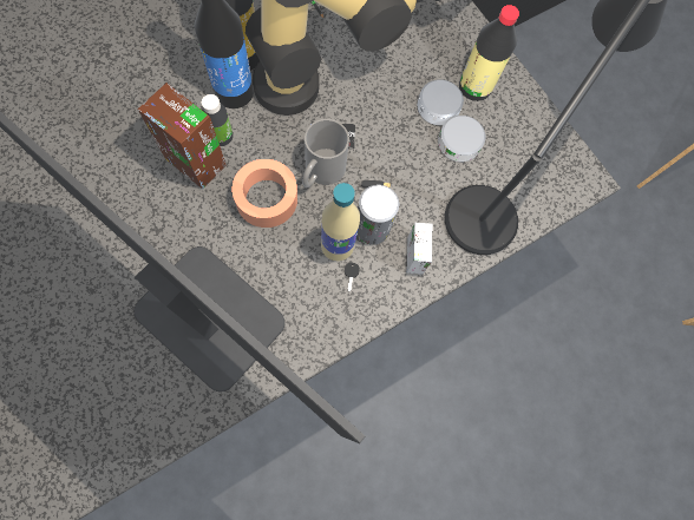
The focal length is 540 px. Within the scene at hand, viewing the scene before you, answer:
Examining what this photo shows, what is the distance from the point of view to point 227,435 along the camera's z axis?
1.724 m

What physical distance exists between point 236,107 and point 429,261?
18.99 inches

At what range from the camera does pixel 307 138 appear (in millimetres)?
948

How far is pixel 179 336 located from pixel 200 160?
299mm

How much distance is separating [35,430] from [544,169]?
100.6cm

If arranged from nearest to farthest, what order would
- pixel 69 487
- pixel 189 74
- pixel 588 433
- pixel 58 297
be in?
pixel 69 487
pixel 58 297
pixel 189 74
pixel 588 433

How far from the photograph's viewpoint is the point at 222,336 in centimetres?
91.4

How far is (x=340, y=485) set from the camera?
170.0 centimetres

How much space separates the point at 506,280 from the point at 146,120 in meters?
1.414

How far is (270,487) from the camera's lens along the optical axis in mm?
1686

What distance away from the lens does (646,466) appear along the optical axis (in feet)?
5.805

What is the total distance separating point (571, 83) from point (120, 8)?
1751 millimetres

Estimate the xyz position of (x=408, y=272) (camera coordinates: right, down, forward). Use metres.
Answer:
(0.111, 0.023, 0.973)

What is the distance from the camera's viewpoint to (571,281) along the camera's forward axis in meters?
1.943

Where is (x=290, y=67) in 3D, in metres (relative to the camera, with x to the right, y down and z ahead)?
(-0.096, -0.329, 0.932)

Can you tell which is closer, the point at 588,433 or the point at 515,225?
the point at 515,225

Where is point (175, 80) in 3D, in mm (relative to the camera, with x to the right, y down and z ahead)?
(-336, -351, 1064)

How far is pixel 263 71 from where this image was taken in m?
1.041

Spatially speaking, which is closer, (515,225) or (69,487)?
(69,487)

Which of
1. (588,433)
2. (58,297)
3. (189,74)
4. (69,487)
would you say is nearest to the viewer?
(69,487)

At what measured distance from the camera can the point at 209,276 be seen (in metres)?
0.943

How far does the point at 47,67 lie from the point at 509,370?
1.565 metres
